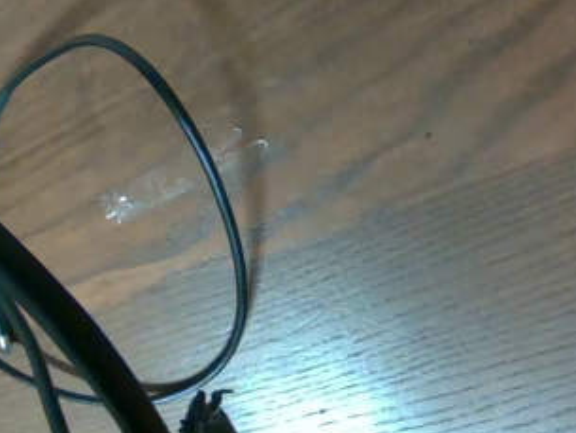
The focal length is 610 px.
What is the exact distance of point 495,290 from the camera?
25.3 centimetres

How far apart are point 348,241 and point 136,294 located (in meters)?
0.100

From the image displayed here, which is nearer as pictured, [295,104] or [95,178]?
[295,104]

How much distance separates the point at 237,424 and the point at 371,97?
0.514ft

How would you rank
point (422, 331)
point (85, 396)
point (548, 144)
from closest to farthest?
point (548, 144) < point (422, 331) < point (85, 396)

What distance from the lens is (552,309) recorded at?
0.250 meters

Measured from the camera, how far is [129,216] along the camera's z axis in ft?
0.901

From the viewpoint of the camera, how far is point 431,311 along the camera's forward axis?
0.258 metres

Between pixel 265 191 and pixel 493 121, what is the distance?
0.288ft

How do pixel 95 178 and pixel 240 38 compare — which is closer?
pixel 240 38

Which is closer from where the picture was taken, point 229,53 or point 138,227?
point 229,53

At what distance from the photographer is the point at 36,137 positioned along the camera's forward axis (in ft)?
0.902

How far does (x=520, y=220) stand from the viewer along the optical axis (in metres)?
0.246

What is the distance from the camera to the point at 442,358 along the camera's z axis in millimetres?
261

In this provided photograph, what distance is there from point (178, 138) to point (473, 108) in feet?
0.376

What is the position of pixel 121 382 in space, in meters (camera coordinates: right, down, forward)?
(-0.023, 0.023, 0.081)

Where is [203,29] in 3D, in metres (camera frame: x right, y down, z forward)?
(-0.035, -0.077, 0.253)

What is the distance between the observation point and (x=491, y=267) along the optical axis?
25.1cm

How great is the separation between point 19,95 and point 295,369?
179mm

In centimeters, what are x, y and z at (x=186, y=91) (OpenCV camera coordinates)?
(-4.4, -5.3, 25.9)

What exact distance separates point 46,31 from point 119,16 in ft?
0.123

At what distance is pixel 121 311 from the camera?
0.285 m

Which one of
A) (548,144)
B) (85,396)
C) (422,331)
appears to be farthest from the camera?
(85,396)
